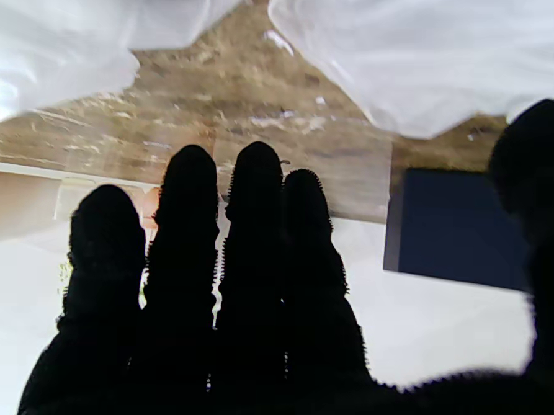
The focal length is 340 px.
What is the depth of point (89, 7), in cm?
10.7
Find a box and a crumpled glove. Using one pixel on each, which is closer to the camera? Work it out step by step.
Box: pixel (454, 228), depth ≈ 22.6 cm
Crumpled glove: pixel (447, 43), depth ≈ 11.3 cm
Depths: 11.3 < 22.6
Answer: crumpled glove
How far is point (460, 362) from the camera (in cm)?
53.9
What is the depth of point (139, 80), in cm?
17.4
